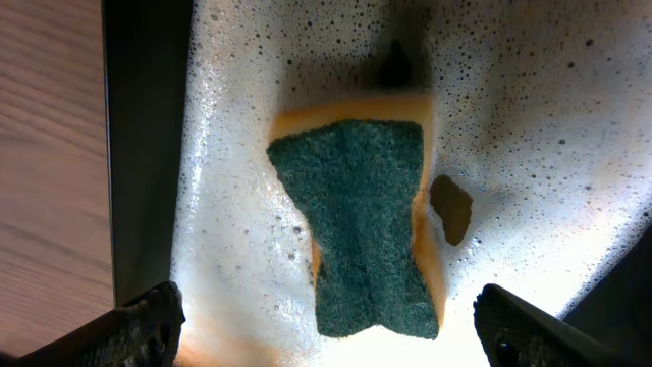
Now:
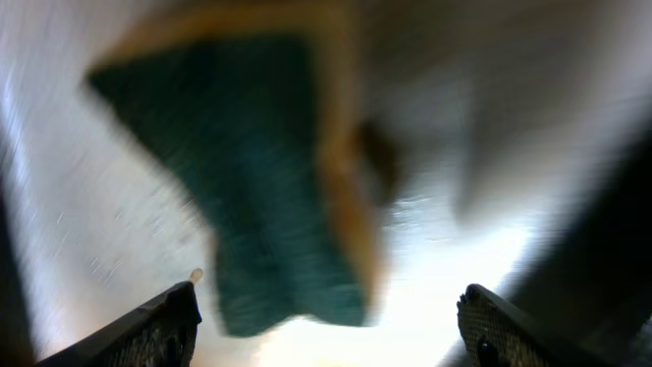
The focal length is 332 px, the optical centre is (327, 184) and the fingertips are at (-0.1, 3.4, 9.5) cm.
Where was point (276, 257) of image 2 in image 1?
[368, 275]
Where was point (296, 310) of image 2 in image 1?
[381, 320]
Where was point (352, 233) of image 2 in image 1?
[427, 262]
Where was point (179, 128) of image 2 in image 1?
[318, 181]
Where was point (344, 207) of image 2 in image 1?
[422, 241]
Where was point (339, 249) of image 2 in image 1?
[419, 272]
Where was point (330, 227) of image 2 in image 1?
[413, 255]
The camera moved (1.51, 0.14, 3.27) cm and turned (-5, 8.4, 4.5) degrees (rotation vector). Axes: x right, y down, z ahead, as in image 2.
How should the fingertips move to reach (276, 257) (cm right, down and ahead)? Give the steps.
Match in image 1: (368, 275)
Lens distortion: small
Corrected for the turn = (368, 275) rotated by (5, -8.4, -4.5) degrees = (325, 242)
Parallax in x = 325 - 276 = 49 px
Pixels from centre = 325 - 327 = -2 px
Depth = (focal length × move right - pixels from centre × move ahead) / parallax = (332 × 1.51 - (-2) × 3.27) / 49 = (501.32 - (-6.54)) / 49 = 507.86 / 49 = 10.4 cm
Right of the camera = (x - centre x) × depth / focal length = (276 - 327) × 10.4 / 332 = -1.6 cm
Down from the camera = (y - centre y) × depth / focal length = (257 - 184) × 10.4 / 332 = 2.3 cm
From the fingertips = (right, down, depth) - fingertips = (-1.6, 2.3, 10.4) - (-0.1, 3.4, 9.5) = (-1.5, -1.1, 0.9) cm
Would the fingertips close on that exact spot? maybe
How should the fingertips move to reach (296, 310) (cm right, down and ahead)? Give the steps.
Match in image 1: (381, 320)
Lens distortion: small
Corrected for the turn = (381, 320) rotated by (5, -8.4, -4.5) degrees = (340, 283)
Parallax in x = 340 - 296 = 44 px
Pixels from centre = 340 - 327 = 13 px
Depth = (focal length × move right - pixels from centre × move ahead) / parallax = (332 × 1.51 - 13 × 3.27) / 44 = (501.32 - 42.51) / 44 = 458.81 / 44 = 10.4 cm
Right of the camera = (x - centre x) × depth / focal length = (296 - 327) × 10.4 / 332 = -1.0 cm
Down from the camera = (y - centre y) × depth / focal length = (310 - 184) × 10.4 / 332 = 3.9 cm
From the fingertips = (right, down, depth) - fingertips = (-1.0, 3.9, 10.4) - (-0.1, 3.4, 9.5) = (-0.9, 0.5, 0.9) cm
Would the fingertips close on that exact spot? maybe
